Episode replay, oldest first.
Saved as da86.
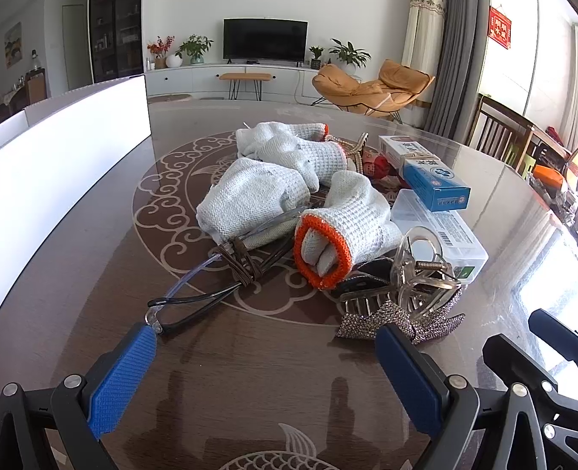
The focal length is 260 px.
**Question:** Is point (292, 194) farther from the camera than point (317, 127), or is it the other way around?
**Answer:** Point (317, 127) is further away.

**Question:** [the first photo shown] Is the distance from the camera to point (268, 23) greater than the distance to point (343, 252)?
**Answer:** Yes

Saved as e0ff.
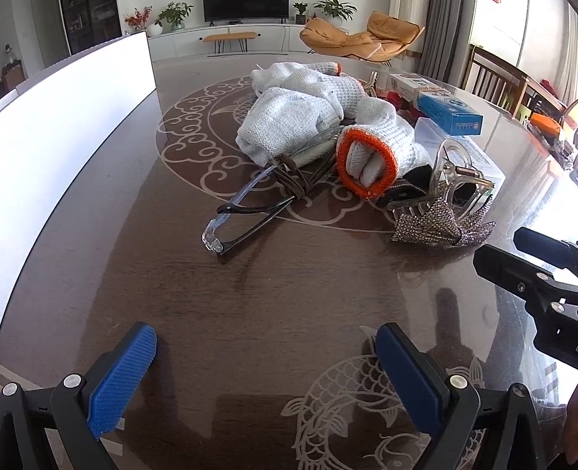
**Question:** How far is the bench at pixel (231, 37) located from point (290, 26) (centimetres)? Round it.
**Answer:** 63 centimetres or so.

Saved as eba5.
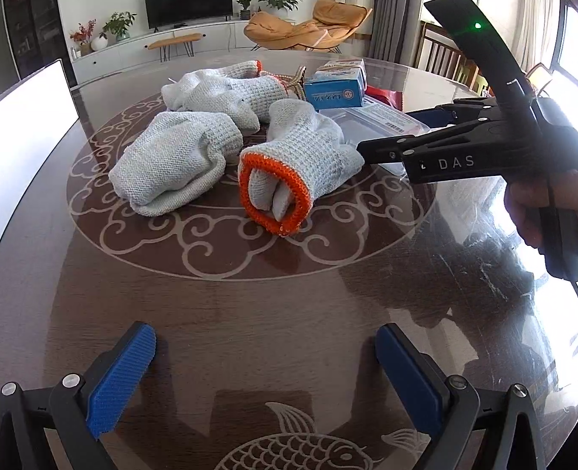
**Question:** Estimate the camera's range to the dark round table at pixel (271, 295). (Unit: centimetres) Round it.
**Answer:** 13 centimetres from the camera.

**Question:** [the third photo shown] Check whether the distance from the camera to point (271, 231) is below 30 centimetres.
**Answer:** Yes

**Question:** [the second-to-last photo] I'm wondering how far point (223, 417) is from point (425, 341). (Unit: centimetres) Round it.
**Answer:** I get 11 centimetres.

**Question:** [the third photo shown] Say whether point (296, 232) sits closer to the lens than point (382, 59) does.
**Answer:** Yes

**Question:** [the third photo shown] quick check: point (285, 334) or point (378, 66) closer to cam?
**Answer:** Looks like point (285, 334).

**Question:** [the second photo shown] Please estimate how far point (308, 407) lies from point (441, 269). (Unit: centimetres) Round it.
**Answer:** About 12 centimetres apart.

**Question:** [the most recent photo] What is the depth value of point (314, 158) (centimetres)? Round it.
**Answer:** That's 14 centimetres.

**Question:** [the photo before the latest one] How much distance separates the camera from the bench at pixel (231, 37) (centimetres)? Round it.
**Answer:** Somewhere near 202 centimetres.

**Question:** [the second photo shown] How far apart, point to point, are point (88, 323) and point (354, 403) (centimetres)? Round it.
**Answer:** Just about 15 centimetres.

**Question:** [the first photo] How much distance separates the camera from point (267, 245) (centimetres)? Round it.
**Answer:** It's roughly 21 centimetres from the lens.

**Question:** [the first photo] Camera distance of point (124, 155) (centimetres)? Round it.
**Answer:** Point (124, 155) sits about 31 centimetres away.

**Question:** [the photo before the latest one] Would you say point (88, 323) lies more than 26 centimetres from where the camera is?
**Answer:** No

